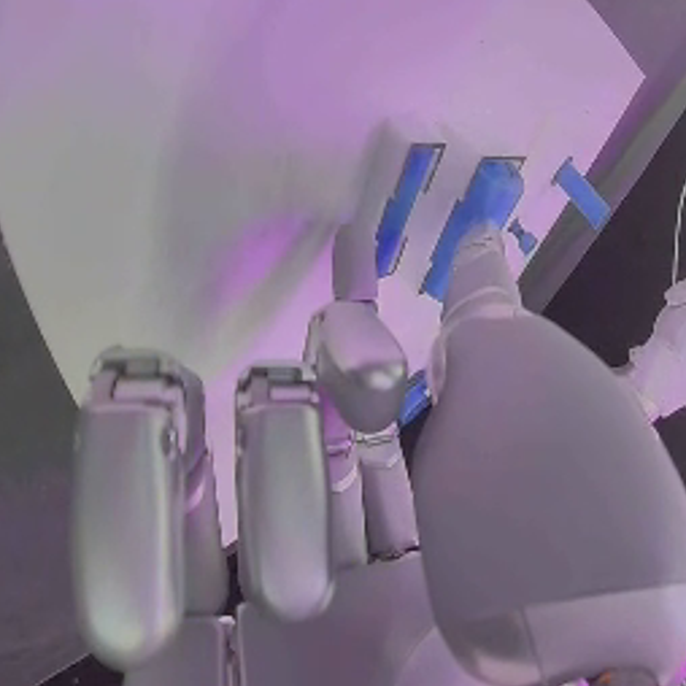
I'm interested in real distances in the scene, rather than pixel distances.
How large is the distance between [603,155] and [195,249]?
0.36m

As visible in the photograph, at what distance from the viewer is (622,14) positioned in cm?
13.7

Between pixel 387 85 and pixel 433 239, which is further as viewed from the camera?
pixel 433 239

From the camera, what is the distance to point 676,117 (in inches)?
15.58

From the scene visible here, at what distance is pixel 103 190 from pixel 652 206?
816 mm

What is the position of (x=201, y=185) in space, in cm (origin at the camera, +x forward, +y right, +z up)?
(9.2, -3.8, 3.3)

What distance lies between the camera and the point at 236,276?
12.1 centimetres

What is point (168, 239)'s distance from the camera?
0.10 metres

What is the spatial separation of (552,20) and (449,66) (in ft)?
0.21

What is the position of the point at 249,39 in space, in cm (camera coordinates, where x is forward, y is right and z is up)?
(7.3, -2.4, 5.5)

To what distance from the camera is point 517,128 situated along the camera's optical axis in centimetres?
15.9

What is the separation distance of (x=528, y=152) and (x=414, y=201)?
0.360ft

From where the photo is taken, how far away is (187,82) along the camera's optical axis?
7.2cm

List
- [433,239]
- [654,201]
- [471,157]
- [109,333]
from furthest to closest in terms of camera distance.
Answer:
[654,201] → [433,239] → [471,157] → [109,333]

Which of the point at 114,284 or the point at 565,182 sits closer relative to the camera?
the point at 114,284

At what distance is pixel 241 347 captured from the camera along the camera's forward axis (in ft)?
0.48

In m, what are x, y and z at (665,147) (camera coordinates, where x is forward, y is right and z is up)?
(0.469, 0.591, 0.308)

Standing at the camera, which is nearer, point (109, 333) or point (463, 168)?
point (109, 333)

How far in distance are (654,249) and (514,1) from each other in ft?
2.34

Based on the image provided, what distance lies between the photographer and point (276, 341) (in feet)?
0.52

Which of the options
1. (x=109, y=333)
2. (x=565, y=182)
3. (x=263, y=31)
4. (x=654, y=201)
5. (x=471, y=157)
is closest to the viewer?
(x=263, y=31)

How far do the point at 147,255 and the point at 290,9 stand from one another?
6.2 cm

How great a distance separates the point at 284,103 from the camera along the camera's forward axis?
0.09 meters
